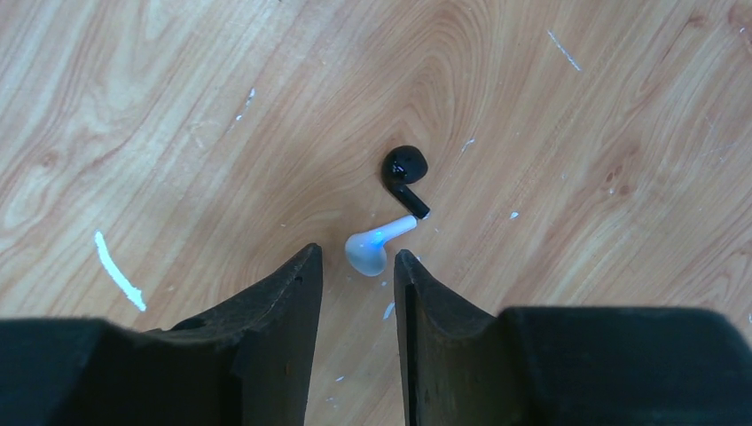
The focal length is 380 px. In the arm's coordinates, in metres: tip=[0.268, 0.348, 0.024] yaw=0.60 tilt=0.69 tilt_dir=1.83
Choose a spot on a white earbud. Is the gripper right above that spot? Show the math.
White earbud: at (364, 246)
Where the gripper would land: (352, 250)
Offset right in the picture ≈ 0.005 m
Offset up in the picture ≈ 0.002 m
Picture right, in the arm's axes = (cos(yaw), sin(yaw)) = (cos(0.60), sin(0.60)) = (0.825, 0.565)
Picture up, in the arm's axes = (-sin(yaw), cos(yaw)) = (-0.565, 0.825)
Move = offset right × picture right + offset up × picture up = 0.005 × (0.825, 0.565) + 0.002 × (-0.565, 0.825) = (0.003, 0.004) m
Goal = tip + move = (0.268, 0.348) + (0.003, 0.004) = (0.271, 0.352) m
Distance to move = √(0.003² + 0.004²) = 0.005 m
Lined up (within 0.02 m)? 0.005 < 0.02, so yes
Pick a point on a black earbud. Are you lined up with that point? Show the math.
Black earbud: at (405, 164)
Where the gripper would land: (352, 250)
Offset right in the picture ≈ 0.018 m
Offset up in the picture ≈ 0.036 m
Picture right, in the arm's axes = (cos(yaw), sin(yaw)) = (cos(0.60), sin(0.60)) = (0.825, 0.565)
Picture up, in the arm's axes = (-sin(yaw), cos(yaw)) = (-0.565, 0.825)
Move = offset right × picture right + offset up × picture up = 0.018 × (0.825, 0.565) + 0.036 × (-0.565, 0.825) = (-0.005, 0.040) m
Goal = tip + move = (0.268, 0.348) + (-0.005, 0.040) = (0.263, 0.388) m
Distance to move = √((-0.005)² + 0.040²) = 0.040 m
Lined up (within 0.02 m)? 0.040 ≥ 0.02, so no
